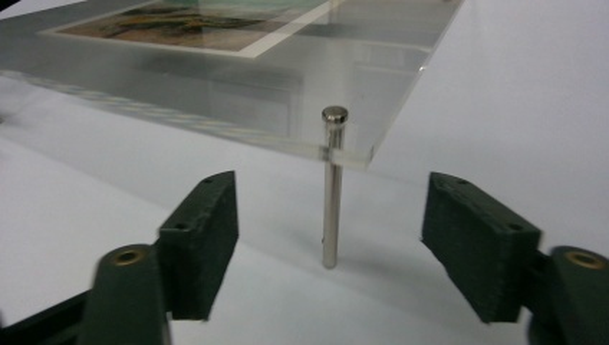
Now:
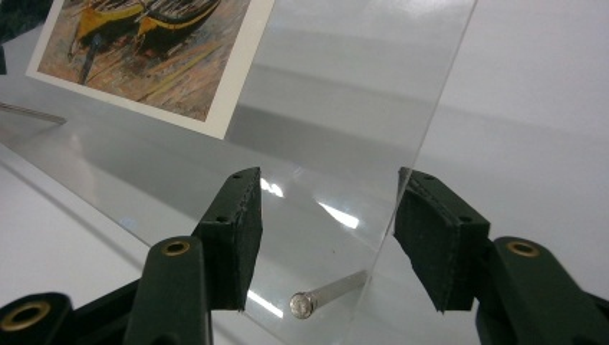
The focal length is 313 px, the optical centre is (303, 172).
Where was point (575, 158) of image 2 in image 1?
[557, 111]
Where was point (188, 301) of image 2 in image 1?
on the gripper
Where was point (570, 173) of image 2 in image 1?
[554, 127]
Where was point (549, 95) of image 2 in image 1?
[525, 47]
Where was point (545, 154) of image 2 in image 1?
[524, 110]
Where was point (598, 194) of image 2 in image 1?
[585, 148]
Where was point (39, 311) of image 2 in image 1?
on the gripper
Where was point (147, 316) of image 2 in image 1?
on the gripper
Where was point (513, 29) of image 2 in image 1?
out of view
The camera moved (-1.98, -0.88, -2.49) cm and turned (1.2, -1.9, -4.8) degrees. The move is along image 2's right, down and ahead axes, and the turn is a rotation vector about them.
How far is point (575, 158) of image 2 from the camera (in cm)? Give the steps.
Match in image 1: (557, 111)
Lens distortion: small
Corrected for the turn = (557, 111) rotated by (-1.2, 1.9, 4.8) degrees = (578, 139)
Parallax in y = 139 - 158 = -19 px
Pixels from centre = 139 - 172 = -33 px
Depth = (focal length * move down - pixels from centre * move ahead) / parallax = (313 * (-0.88) - (-33) * (-2.49)) / (-19) = (-275.44 - 82.17) / (-19) = -357.61 / (-19) = 18.8 cm
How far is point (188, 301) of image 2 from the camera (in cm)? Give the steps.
Match in image 1: it moves with the camera, so can't triangulate
Depth by eye ≈ 5.3 cm
